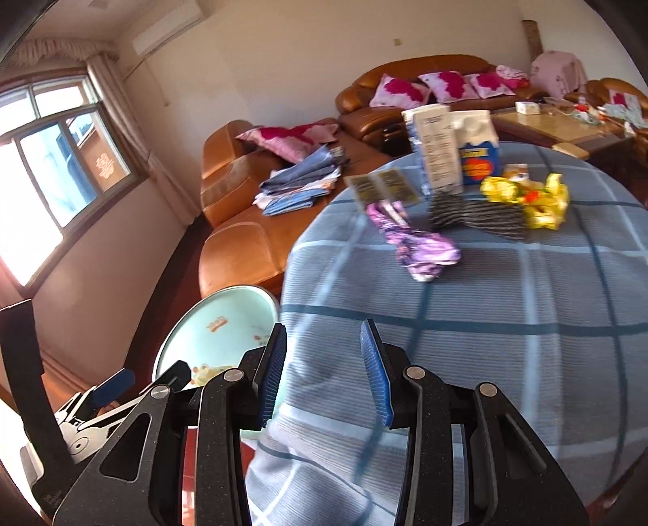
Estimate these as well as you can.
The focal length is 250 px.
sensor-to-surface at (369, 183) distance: 0.398 m.
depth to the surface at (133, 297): 1.468 m.
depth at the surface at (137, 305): 1.485 m.
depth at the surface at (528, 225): 0.212 m.
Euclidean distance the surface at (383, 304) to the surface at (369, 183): 0.242 m.
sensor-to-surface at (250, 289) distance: 0.343 m.
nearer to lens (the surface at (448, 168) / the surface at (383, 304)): The surface at (383, 304).
